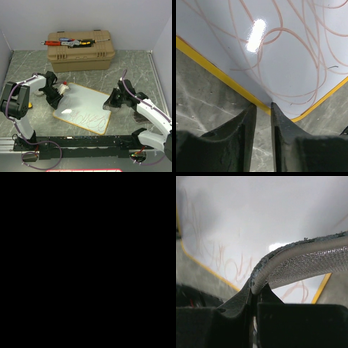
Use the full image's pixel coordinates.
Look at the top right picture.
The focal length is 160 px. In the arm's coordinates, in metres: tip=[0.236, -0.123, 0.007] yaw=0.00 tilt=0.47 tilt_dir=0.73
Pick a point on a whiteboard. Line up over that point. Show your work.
Whiteboard: pixel (288, 53)
Where the gripper would land: (262, 105)
Gap right in the picture: about 0.025 m
Gap up in the picture: about 0.048 m
Picture right, in the arm's axes = (cos(yaw), sin(yaw)) = (cos(0.00), sin(0.00)) = (1.000, 0.000)
Picture up, in the arm's axes = (-sin(yaw), cos(yaw)) = (0.000, 1.000)
Move = gap right * picture right + gap up * picture up = 0.025 * (1.000, 0.000) + 0.048 * (0.000, 1.000) = (0.025, 0.048) m
Goal = tip + move = (0.236, -0.123) + (0.025, 0.048) = (0.261, -0.075) m
Length of the move = sqrt(0.025^2 + 0.048^2) = 0.054 m
Lined up before moving (within 0.02 m)? 0.054 >= 0.02, so no
